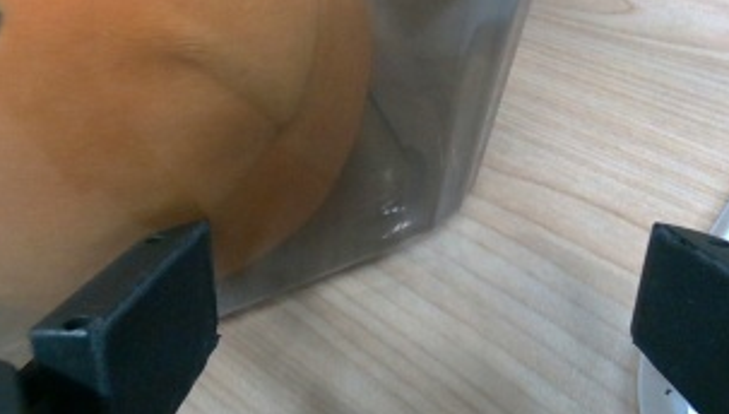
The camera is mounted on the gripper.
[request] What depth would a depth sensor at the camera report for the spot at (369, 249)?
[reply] 14.5 cm.
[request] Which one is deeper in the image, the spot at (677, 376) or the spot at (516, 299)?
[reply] The spot at (516, 299).
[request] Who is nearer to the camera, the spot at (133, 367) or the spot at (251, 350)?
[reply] The spot at (133, 367).
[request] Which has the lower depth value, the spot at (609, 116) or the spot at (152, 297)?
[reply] The spot at (152, 297).
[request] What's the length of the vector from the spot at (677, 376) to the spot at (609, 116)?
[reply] 11.3 cm.
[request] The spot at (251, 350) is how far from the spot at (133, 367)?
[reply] 7.2 cm.
